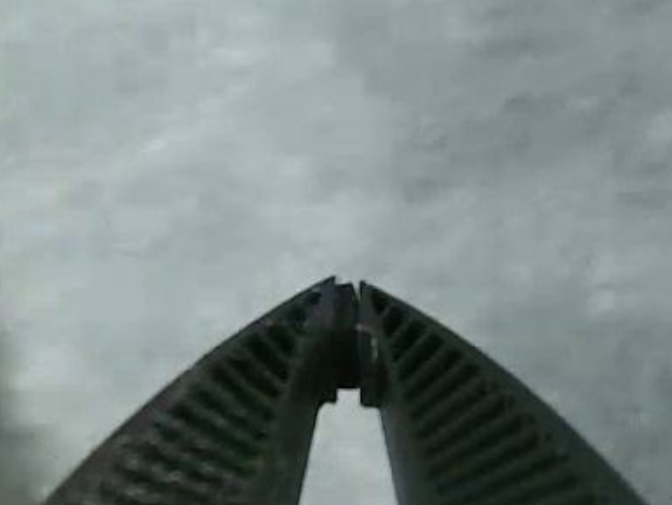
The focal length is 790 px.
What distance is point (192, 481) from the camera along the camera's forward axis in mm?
91

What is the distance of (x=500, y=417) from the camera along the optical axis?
0.099 meters

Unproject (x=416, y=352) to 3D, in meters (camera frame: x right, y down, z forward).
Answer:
(0.011, 0.014, 0.112)

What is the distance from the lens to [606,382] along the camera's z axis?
0.522ft

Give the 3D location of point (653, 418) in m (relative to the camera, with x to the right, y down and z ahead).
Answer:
(0.065, 0.034, 0.160)

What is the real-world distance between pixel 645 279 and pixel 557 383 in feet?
0.091

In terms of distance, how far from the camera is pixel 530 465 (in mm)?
92

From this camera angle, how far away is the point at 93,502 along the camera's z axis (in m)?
0.088

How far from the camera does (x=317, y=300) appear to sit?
0.125m

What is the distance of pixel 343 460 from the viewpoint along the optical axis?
0.582 ft

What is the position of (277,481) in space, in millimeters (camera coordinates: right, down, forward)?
(-7, 27, 96)

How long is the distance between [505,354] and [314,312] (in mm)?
56

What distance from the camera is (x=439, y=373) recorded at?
0.109 metres

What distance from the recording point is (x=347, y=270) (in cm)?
16.0
